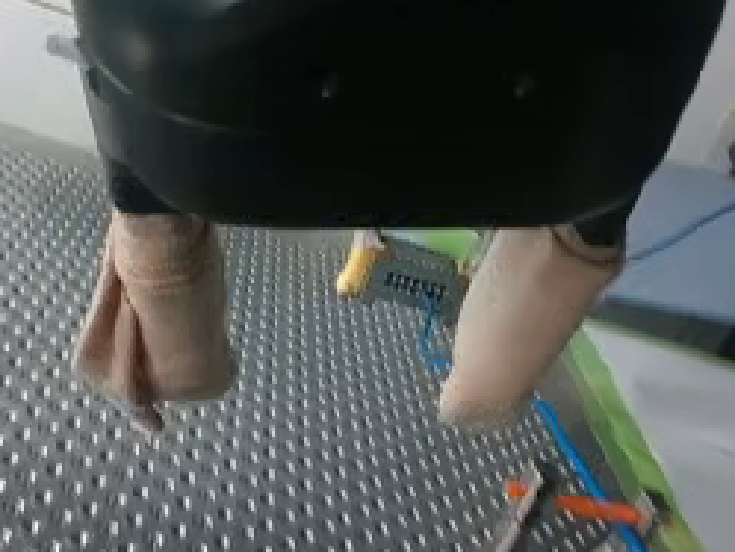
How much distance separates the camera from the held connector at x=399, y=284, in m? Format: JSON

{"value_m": 0.388}

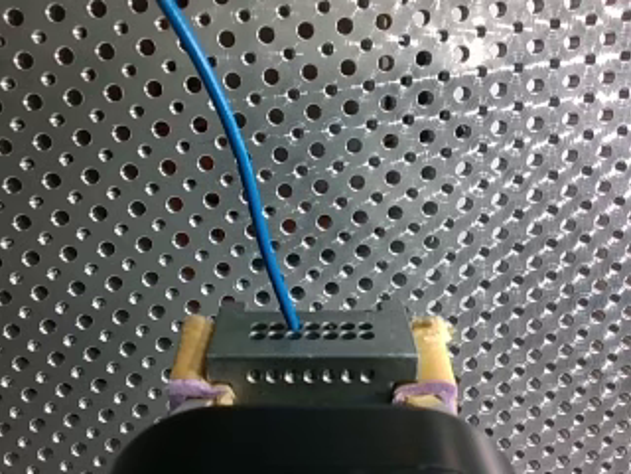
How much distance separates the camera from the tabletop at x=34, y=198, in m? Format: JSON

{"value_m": 0.306}

